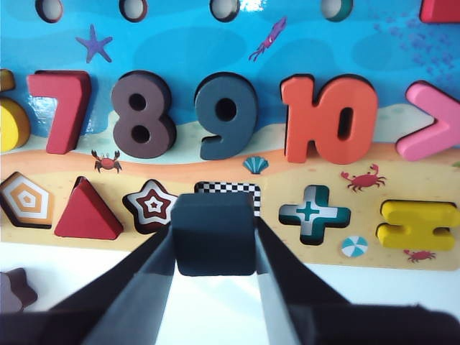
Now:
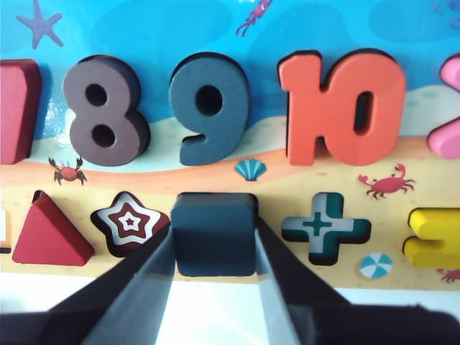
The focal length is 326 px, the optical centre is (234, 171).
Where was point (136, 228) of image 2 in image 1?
[159, 211]
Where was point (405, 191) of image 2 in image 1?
[377, 186]
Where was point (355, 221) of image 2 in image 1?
[338, 209]
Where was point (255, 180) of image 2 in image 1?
[259, 173]
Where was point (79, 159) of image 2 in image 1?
[117, 152]
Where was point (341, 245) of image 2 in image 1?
[326, 228]
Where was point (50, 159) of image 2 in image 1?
[93, 151]
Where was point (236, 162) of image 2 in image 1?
[244, 158]
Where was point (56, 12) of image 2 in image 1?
[108, 36]
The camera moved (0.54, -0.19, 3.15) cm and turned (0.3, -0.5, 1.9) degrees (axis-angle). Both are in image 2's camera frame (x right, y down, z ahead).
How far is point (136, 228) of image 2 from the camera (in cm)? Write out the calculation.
In image 1: (159, 211)
Lens distortion: small
Without the rotation = (159, 211) rotated by (-0.3, 0.5, -1.9) degrees = (163, 215)
Parallax in x = 163 - 136 = 27 px
Pixels from centre = 163 - 234 = -71 px
Depth = (focal length * move right - pixels from centre * move ahead) / parallax = (326 * 0.54 - (-71) * 3.15) / 27 = (176.04 - (-223.65)) / 27 = 399.69 / 27 = 14.8 cm
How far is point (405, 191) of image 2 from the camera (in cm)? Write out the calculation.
In image 1: (377, 186)
Lens distortion: small
Without the rotation = (377, 186) rotated by (-0.3, 0.5, -1.9) degrees = (381, 183)
Parallax in x = 381 - 405 = -24 px
Pixels from centre = 381 - 234 = 147 px
Depth = (focal length * move right - pixels from centre * move ahead) / parallax = (326 * 0.54 - 147 * 3.15) / (-24) = (176.04 - 463.05) / (-24) = -287.01 / (-24) = 12.0 cm
